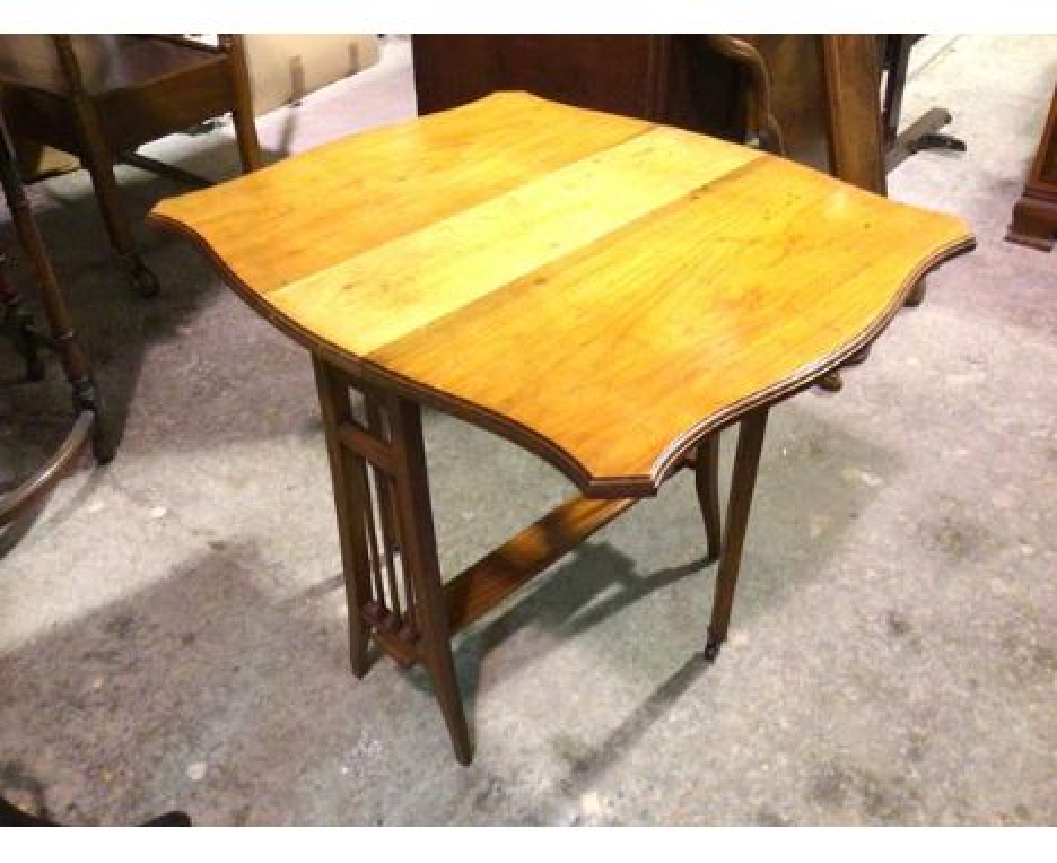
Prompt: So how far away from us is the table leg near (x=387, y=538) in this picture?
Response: 184 centimeters.

